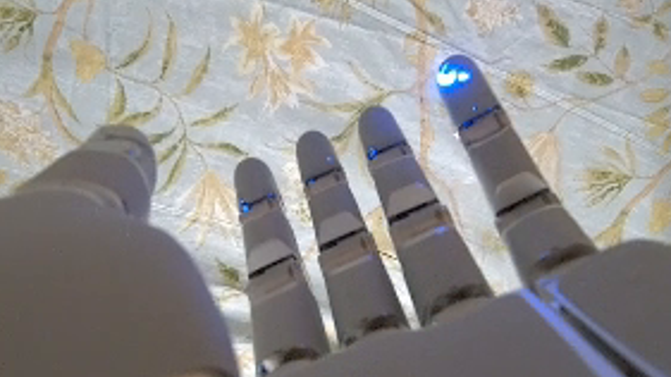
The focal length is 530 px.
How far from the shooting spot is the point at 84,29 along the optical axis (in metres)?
0.579

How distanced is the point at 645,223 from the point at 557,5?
27.6cm

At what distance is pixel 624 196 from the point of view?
25.29 inches

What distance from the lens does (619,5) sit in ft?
1.842

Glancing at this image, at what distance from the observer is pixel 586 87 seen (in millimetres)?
593

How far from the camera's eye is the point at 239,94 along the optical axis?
602 millimetres

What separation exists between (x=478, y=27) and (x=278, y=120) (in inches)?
9.31

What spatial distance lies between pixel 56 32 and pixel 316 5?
0.284 m

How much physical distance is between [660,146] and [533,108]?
0.156 meters

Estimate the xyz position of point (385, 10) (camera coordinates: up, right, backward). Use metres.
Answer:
(0.170, 0.052, -0.565)

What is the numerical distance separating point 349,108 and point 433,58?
0.103 m

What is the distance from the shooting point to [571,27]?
570mm

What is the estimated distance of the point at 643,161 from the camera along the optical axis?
62.5cm

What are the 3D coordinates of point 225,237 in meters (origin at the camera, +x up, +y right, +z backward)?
(-0.058, -0.140, -0.672)

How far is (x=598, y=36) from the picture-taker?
0.573 m

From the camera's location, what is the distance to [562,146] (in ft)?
2.029

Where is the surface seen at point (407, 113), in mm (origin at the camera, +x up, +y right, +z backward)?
(77, 81, -607)
